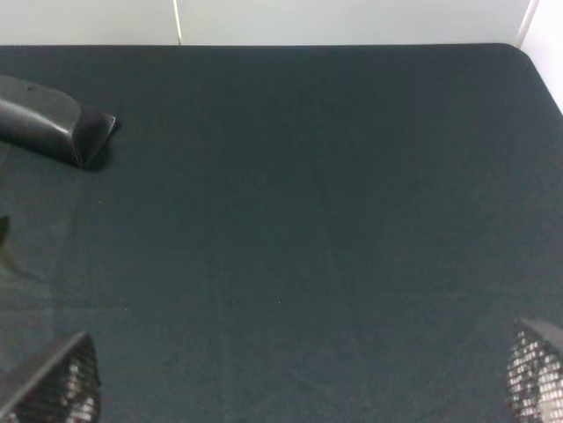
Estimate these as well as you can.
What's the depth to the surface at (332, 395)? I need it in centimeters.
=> Around 35.9 centimeters
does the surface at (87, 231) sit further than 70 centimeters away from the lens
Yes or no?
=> No
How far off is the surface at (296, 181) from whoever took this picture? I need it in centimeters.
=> Around 48.7 centimeters
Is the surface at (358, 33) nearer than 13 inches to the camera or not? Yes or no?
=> No
